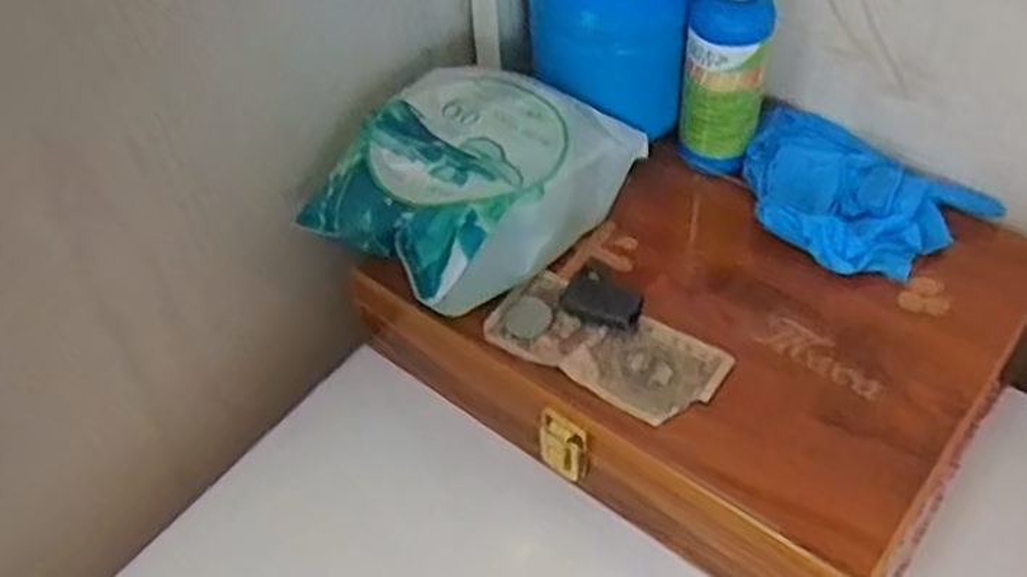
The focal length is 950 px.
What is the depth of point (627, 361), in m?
0.427
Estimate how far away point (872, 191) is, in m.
0.459
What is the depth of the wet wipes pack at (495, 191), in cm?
46.5
